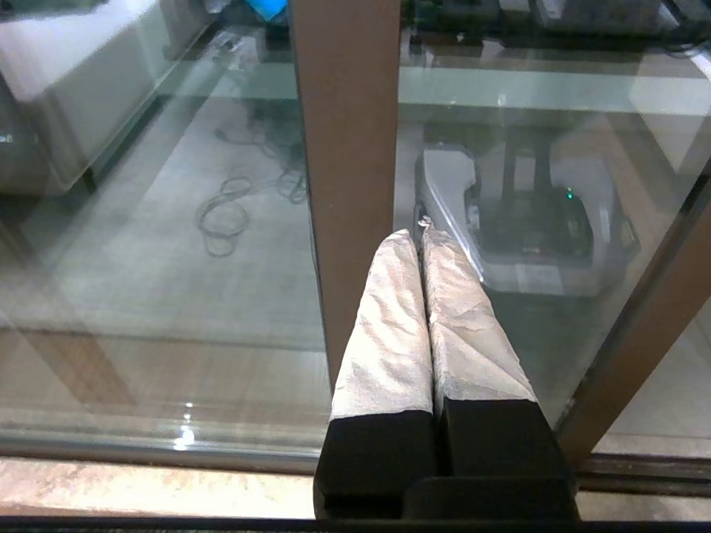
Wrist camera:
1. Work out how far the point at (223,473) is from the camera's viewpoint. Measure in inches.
The point at (223,473) is at a depth of 45 inches.
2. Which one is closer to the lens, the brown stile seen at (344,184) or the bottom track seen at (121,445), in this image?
Depth-wise, of the brown stile seen at (344,184) and the bottom track seen at (121,445), the nearer is the brown stile.
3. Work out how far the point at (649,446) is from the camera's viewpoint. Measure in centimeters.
The distance from the camera to the point at (649,446) is 110 centimeters.
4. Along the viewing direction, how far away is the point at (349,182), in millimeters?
The z-distance from the camera to the point at (349,182) is 477 millimeters.
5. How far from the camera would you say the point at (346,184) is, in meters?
In camera coordinates, the point at (346,184) has a depth of 0.48 meters.
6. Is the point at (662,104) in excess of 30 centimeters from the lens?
yep
